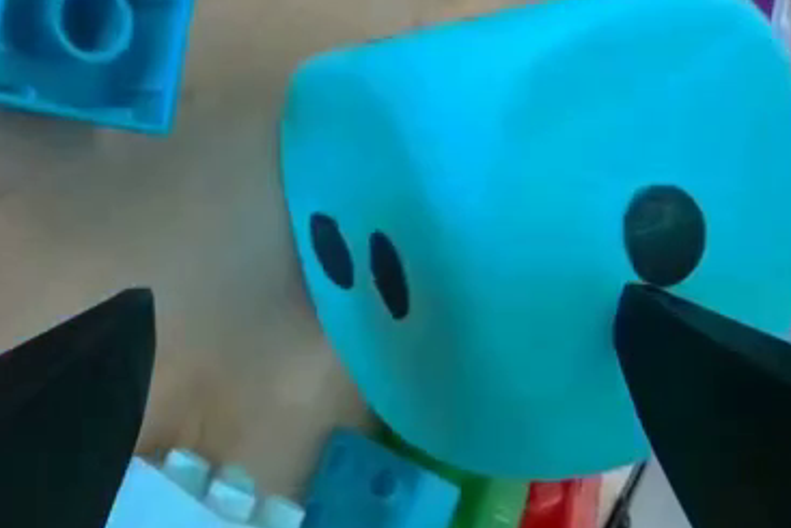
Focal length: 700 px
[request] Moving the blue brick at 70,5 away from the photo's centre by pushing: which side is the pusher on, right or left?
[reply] Right.
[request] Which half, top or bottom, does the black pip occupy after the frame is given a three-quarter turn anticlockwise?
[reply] Bottom.
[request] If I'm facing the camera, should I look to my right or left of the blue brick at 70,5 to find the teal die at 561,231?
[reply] Left.
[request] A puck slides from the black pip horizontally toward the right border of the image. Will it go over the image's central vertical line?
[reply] No.
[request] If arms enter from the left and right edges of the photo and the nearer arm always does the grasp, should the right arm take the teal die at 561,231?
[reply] Yes.
